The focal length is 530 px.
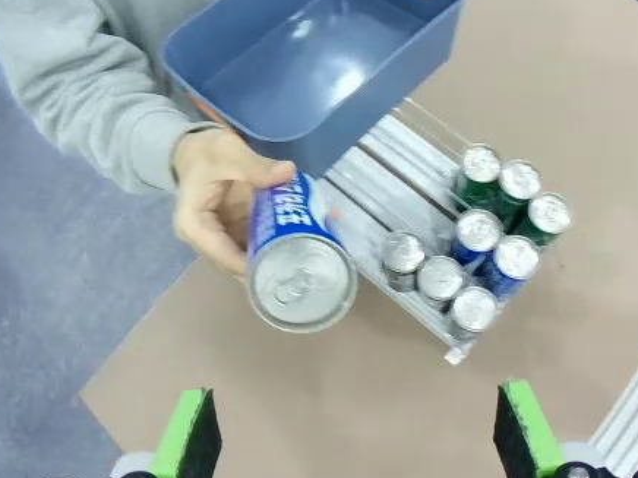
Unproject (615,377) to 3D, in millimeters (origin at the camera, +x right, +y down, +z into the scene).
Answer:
(413, 198, 640)

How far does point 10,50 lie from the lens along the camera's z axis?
0.454 metres

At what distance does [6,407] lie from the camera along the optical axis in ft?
5.427

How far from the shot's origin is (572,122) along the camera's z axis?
76.2cm

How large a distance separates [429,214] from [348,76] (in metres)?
0.263

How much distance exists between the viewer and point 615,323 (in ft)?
2.173

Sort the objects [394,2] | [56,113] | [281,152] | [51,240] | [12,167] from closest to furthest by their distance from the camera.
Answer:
[281,152] < [56,113] < [394,2] < [51,240] < [12,167]

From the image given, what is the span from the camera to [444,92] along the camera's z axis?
2.639 ft

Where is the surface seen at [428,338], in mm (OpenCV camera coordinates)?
(147, 136, 697)

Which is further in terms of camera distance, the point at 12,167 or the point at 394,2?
the point at 12,167

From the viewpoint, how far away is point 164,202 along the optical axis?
182.4 cm

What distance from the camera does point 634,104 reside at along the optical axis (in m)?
0.758

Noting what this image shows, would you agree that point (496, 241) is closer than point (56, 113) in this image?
No

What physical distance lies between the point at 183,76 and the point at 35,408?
1.623 m

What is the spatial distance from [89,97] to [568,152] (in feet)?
2.202

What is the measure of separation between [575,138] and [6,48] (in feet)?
2.594

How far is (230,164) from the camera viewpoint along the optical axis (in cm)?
36.7

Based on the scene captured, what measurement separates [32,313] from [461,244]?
1716 millimetres

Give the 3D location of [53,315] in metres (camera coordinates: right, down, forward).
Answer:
(-0.970, 0.277, 1.741)

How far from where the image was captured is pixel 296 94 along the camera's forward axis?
1.829ft

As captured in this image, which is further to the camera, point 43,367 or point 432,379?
point 43,367

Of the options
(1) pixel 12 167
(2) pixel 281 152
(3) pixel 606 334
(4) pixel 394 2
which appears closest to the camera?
(2) pixel 281 152

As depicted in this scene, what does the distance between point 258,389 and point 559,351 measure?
421 millimetres
